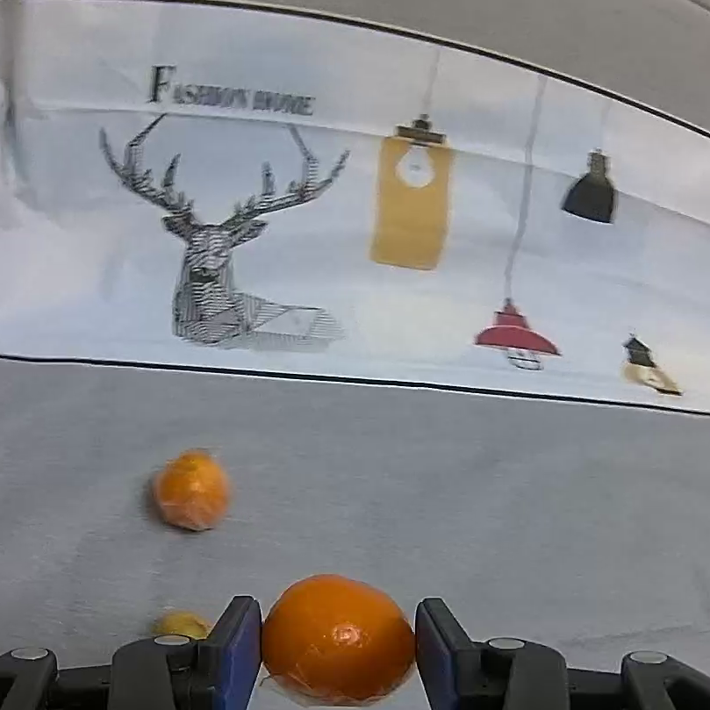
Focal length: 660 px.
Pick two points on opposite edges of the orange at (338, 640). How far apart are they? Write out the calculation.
Real size ≈ 2.9 cm
Endpoints: (317, 697), (361, 583)
Size in pixels = √((361 - 317)² + (697 - 583)²) = 122 px
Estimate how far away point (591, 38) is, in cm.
45.2
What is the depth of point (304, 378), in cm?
44.3
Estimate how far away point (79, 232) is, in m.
0.46
